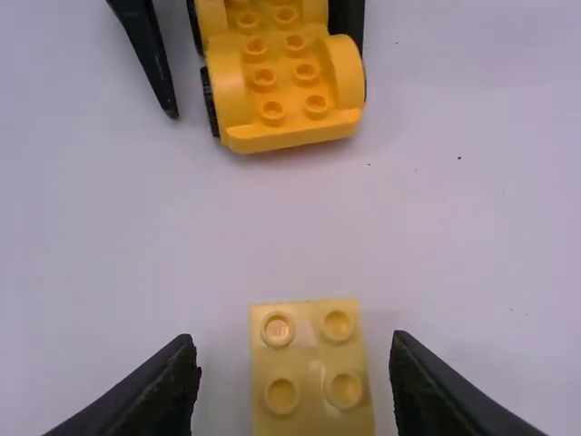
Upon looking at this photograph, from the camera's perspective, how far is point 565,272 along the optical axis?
0.133 meters

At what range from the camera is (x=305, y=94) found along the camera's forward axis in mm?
134

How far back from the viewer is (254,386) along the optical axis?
9.2 cm

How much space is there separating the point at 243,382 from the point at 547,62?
0.686ft

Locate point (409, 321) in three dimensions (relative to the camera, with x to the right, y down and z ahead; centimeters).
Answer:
(4.1, 3.4, 12.2)

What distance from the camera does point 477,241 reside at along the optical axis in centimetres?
13.6

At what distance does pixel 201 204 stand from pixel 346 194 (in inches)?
2.22

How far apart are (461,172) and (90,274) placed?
0.149 metres

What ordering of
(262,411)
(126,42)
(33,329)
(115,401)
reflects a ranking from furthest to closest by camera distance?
(126,42)
(33,329)
(262,411)
(115,401)

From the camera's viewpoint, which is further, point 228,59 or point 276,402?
point 228,59

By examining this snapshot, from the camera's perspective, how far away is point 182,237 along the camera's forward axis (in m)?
0.130

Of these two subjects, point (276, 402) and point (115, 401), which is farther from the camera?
point (276, 402)

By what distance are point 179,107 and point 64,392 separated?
0.376 ft

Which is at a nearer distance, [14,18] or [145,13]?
[145,13]

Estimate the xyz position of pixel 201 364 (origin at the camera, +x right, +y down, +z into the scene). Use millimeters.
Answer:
(-29, 45, 113)

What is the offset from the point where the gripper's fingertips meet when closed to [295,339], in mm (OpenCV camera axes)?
(0, -3, 3)

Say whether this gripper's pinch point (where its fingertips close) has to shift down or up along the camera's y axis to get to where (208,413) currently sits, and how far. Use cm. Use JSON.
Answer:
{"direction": "down", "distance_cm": 2.3}

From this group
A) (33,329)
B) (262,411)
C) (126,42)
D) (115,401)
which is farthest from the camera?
(126,42)

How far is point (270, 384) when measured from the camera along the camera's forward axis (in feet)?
0.298

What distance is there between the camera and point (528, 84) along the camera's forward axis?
17.3 centimetres

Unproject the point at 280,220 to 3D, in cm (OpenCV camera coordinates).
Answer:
(-0.4, -0.1, 13.5)

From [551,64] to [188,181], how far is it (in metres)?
0.189

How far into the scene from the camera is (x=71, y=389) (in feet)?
0.354

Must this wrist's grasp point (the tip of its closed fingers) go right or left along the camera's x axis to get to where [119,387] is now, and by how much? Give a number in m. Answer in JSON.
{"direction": "left", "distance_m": 0.033}

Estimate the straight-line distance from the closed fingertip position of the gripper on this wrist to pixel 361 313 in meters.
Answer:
0.036

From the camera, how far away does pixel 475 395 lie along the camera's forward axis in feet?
0.202

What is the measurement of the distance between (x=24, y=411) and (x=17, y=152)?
0.097 metres
